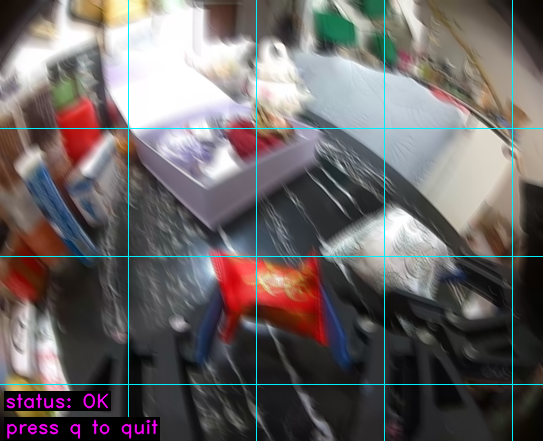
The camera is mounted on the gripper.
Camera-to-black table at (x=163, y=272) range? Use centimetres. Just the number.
18.6
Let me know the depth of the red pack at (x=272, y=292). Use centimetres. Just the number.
9.1
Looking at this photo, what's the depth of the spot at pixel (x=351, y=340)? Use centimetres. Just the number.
6.9
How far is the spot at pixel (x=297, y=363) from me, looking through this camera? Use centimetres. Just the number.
14.3
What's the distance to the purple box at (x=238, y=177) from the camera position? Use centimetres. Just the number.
21.4
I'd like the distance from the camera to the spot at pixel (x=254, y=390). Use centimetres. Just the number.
12.6
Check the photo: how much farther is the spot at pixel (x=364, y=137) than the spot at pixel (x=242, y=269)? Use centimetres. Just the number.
38.5
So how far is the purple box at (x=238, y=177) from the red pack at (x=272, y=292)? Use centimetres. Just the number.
15.2
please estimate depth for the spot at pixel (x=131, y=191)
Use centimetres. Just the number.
26.0
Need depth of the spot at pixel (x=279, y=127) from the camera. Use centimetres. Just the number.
26.5
